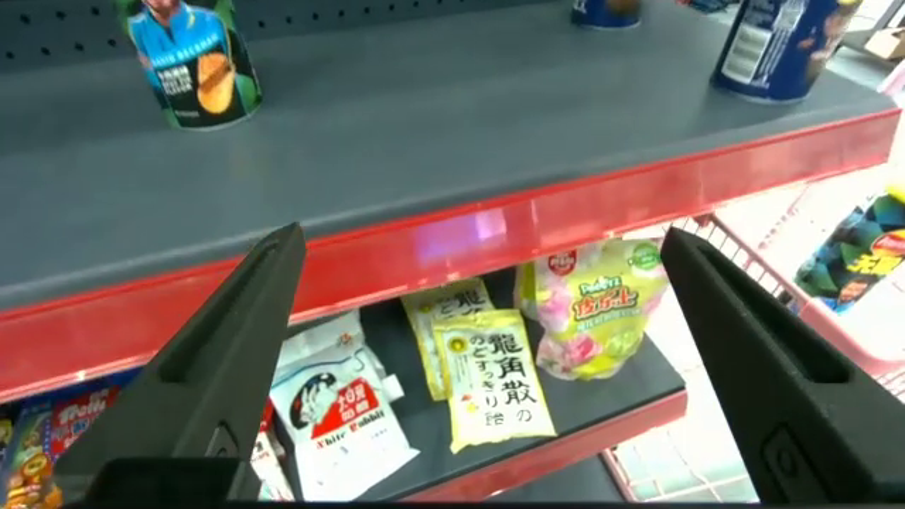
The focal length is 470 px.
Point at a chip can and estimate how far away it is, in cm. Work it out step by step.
Pixel: (184, 34)
Edges: (144, 71), (242, 39)
Size in the image = √((242 - 144)² + (71 - 39)²) = 103 px
True size ≈ 6.3 cm
Depth = focal length × true size / size in the image = 470 × 6.3 / 103 = 28.7 cm
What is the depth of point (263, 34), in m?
0.430
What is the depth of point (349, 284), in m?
0.239
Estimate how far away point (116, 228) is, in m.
0.235
